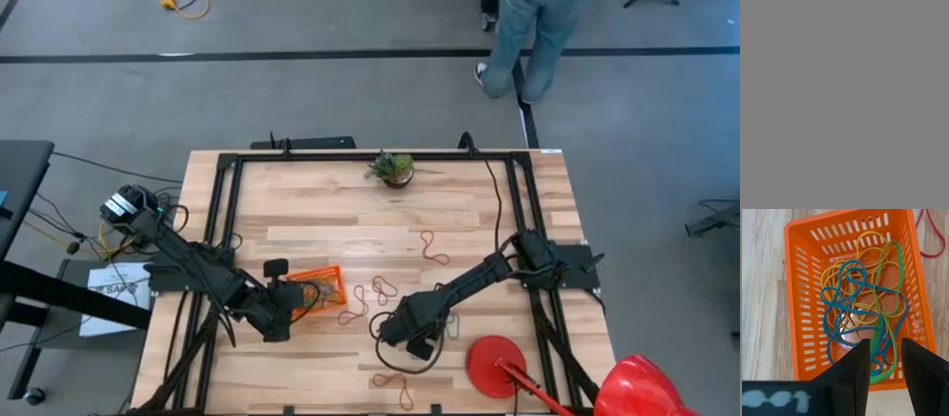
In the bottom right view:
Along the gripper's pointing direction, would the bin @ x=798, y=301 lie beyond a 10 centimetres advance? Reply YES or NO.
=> NO.
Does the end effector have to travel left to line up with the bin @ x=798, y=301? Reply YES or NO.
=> YES.
